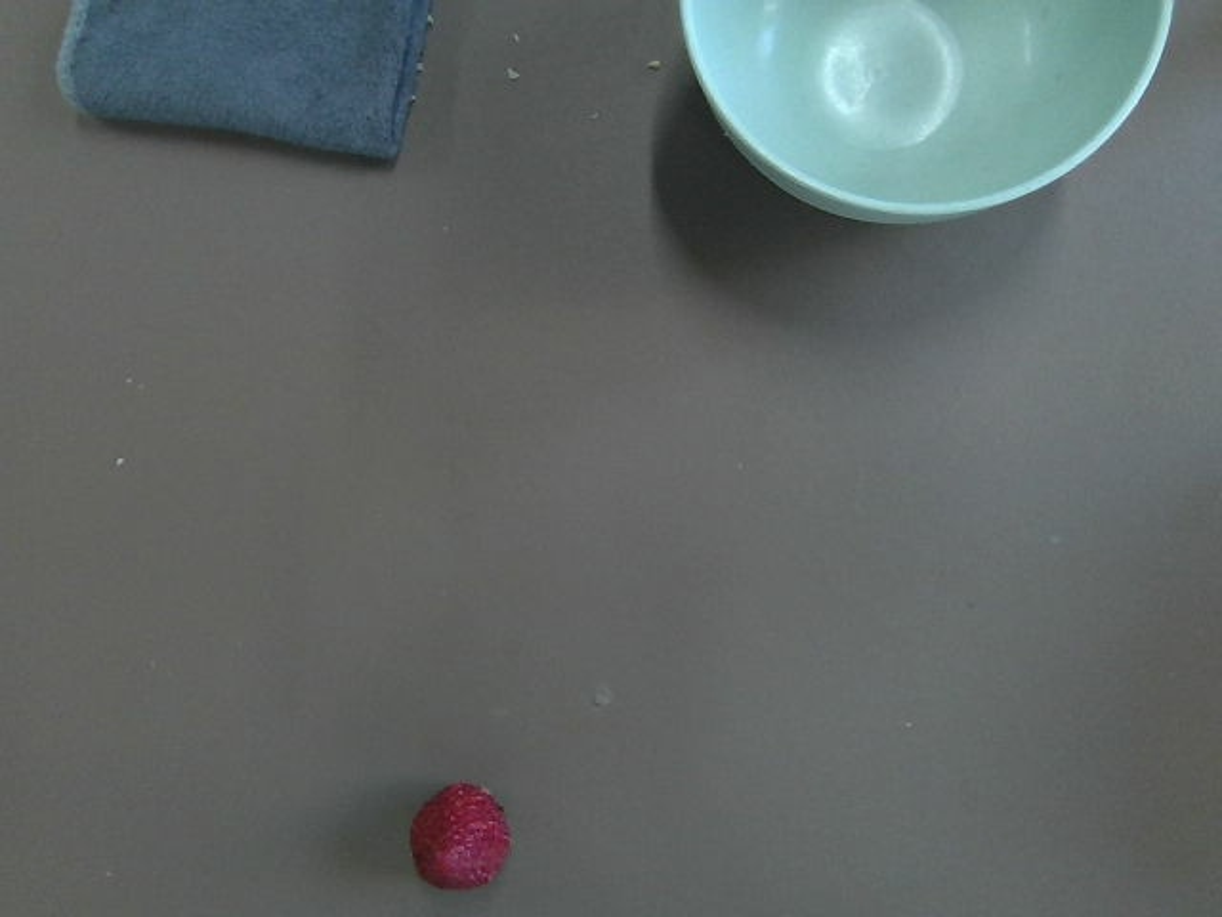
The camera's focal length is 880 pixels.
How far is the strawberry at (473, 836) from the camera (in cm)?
27.2
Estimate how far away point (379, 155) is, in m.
0.307
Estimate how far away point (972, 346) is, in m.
0.293
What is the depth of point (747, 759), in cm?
29.1
